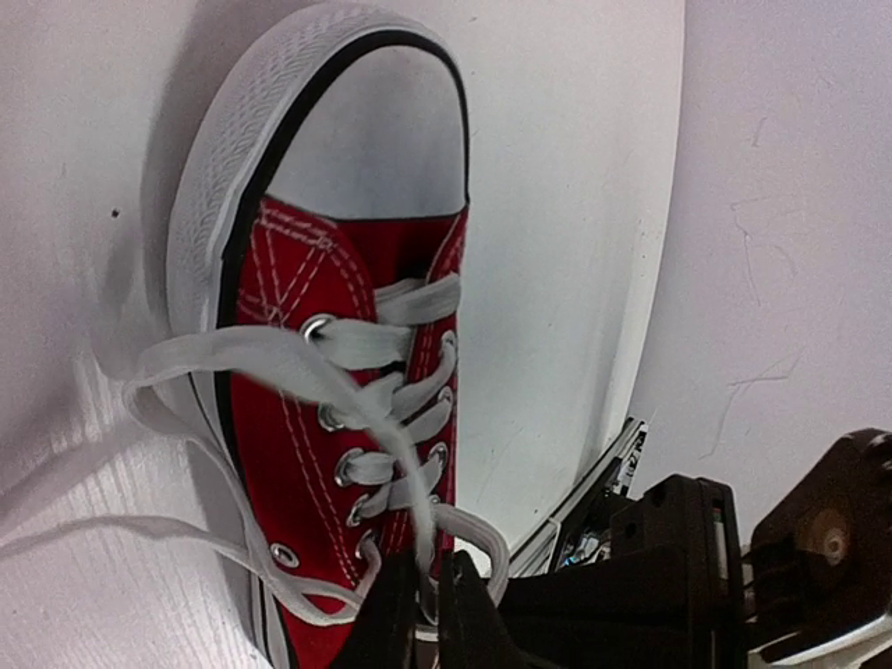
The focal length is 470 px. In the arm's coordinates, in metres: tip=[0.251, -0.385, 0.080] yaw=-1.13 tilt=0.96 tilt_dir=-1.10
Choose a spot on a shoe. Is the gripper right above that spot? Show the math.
Shoe: at (321, 216)
Where the gripper would land: (354, 520)
Offset right in the picture ≈ 0.006 m (as if seen from straight overhead; perspective puts the point's pixel left of the landing spot)
Offset up in the picture ≈ 0.069 m
Picture right, in the arm's axes = (cos(yaw), sin(yaw)) = (cos(-1.13), sin(-1.13)) = (0.427, -0.904)
Picture up, in the arm's axes = (-sin(yaw), cos(yaw)) = (0.904, 0.427)
Move = offset right × picture right + offset up × picture up = 0.006 × (0.427, -0.904) + 0.069 × (0.904, 0.427) = (0.065, 0.024) m
Goal = tip + move = (0.251, -0.385) + (0.065, 0.024) = (0.316, -0.361) m
Distance to move = √(0.065² + 0.024²) = 0.069 m
Lined up (within 0.02 m)? 0.069 ≥ 0.02, so no
